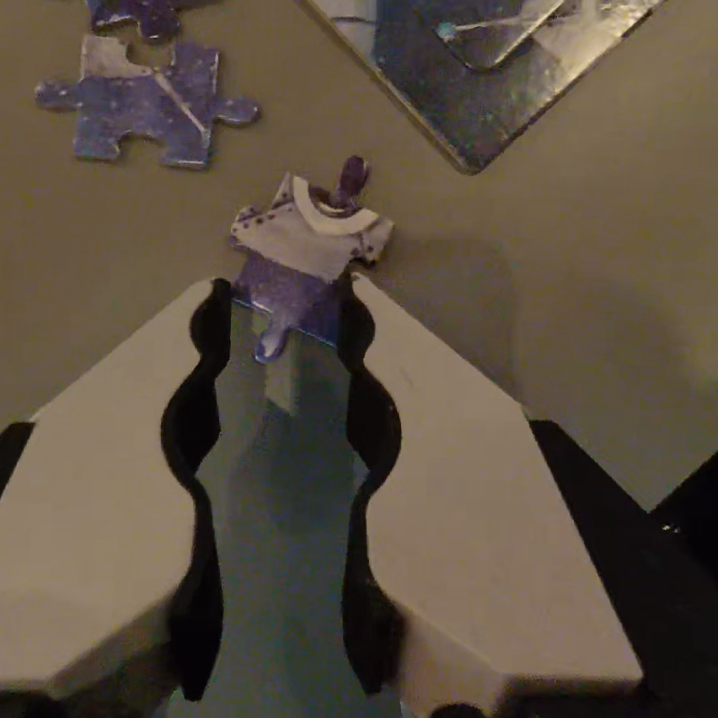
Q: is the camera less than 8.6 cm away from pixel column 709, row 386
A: no
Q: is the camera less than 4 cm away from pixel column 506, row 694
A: no
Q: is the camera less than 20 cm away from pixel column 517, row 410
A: yes
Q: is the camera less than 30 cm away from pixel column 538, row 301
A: yes
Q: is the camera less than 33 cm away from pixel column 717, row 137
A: yes
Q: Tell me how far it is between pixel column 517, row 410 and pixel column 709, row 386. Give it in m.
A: 0.080 m
